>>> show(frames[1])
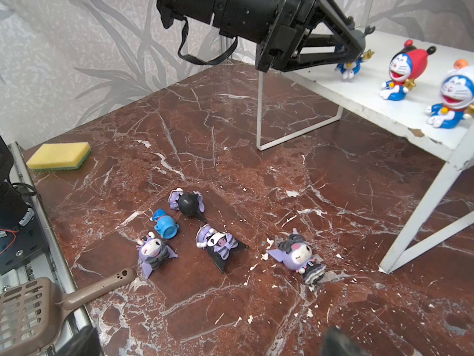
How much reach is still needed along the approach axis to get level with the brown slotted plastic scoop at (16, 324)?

About 13.6cm

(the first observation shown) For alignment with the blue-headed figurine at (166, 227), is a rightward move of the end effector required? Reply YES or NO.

NO

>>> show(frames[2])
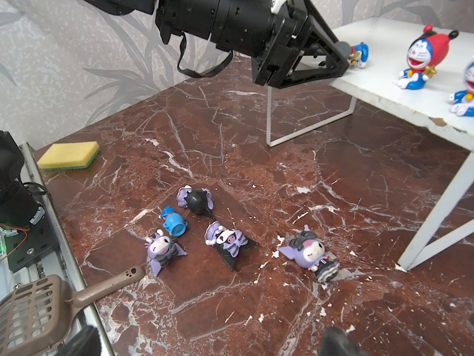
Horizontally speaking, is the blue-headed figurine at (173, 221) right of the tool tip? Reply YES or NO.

NO

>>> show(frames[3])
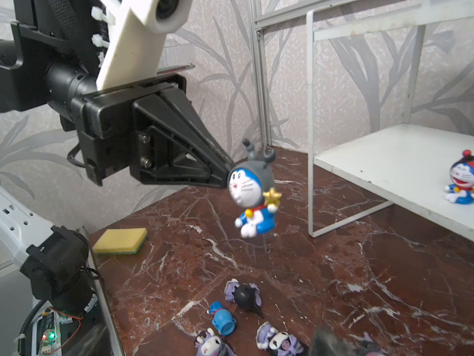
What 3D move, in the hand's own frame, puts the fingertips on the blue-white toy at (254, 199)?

3.0cm right / 1.9cm up / 6.9cm forward

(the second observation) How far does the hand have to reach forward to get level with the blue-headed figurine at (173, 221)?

About 24.7cm

